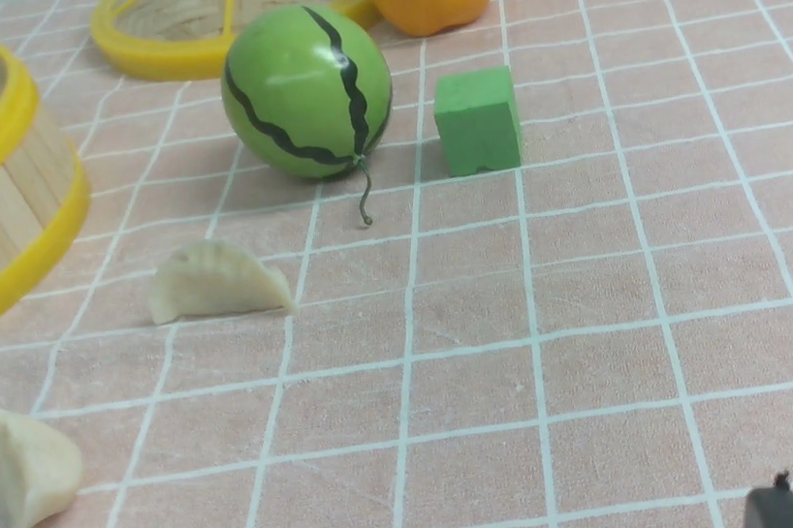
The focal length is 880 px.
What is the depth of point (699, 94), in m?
0.439
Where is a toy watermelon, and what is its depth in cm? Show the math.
Location: (306, 75)
Edges: (279, 169), (364, 31)
Apparent size = √((364 − 279)² + (169 − 31)²) = 162 px
True size ≈ 7.5 cm
Distance from the camera = focal length × true size / apparent size = 880 × 7.5 / 162 = 40.7 cm
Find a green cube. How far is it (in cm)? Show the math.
Location: (474, 94)
Edges: (469, 72), (485, 169)
Apparent size = √((485 − 469)² + (169 − 72)²) = 98 px
True size ≈ 4.7 cm
Distance from the camera = focal length × true size / apparent size = 880 × 4.7 / 98 = 42.2 cm
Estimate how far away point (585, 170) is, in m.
0.407
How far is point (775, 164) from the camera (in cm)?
38.7
